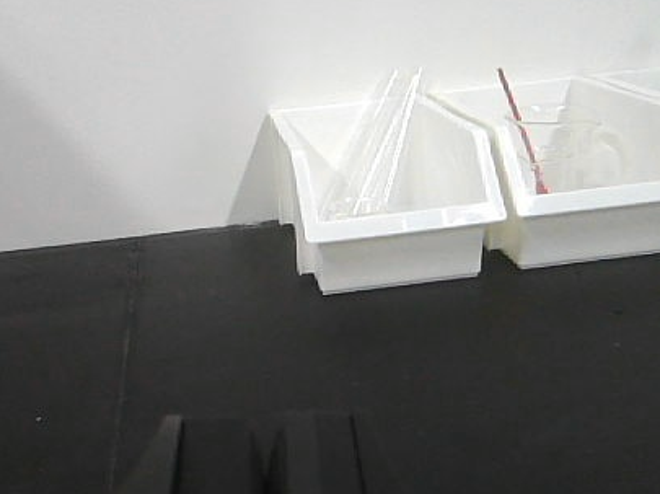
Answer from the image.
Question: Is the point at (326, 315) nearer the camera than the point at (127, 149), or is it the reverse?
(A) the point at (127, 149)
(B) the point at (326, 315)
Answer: B

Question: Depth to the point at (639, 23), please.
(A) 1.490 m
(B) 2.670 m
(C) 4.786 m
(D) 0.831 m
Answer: D

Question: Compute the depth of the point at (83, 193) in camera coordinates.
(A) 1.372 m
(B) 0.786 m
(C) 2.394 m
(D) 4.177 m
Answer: B

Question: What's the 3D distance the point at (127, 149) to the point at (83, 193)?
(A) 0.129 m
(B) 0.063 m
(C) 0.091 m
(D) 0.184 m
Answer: B

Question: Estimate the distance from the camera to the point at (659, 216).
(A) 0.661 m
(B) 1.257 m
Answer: A

